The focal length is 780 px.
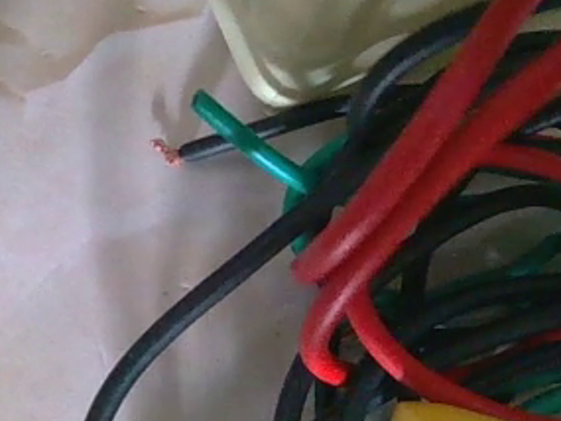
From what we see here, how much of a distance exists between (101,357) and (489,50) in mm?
71

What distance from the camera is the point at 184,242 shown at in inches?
4.84

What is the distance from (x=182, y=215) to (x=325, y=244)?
46 millimetres

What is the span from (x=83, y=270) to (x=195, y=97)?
34mm

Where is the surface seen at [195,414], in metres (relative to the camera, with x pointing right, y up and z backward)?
(-0.013, -0.030, -0.116)

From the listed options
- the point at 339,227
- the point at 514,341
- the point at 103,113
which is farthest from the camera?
the point at 103,113

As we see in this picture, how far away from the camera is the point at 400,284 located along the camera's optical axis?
4.35 inches

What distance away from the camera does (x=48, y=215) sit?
4.73 inches

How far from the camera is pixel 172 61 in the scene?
0.431 ft

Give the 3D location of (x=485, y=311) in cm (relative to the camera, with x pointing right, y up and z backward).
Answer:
(2.6, -1.3, -10.6)

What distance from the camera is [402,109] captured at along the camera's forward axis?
102mm

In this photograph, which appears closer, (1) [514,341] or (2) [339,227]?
(2) [339,227]

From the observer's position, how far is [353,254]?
84mm

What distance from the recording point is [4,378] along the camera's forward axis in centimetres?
11.2

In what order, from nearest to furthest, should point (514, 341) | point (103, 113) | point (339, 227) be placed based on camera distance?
point (339, 227), point (514, 341), point (103, 113)

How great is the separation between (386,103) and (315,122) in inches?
1.15

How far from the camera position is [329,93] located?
12.4 centimetres

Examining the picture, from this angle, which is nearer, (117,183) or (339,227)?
(339,227)

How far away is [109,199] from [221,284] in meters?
0.026

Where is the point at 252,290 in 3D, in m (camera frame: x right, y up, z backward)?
(-0.005, -0.012, -0.123)

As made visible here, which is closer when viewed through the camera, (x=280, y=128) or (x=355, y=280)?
(x=355, y=280)

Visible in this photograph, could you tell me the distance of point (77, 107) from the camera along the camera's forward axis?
0.126 m

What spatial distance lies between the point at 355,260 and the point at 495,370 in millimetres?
30
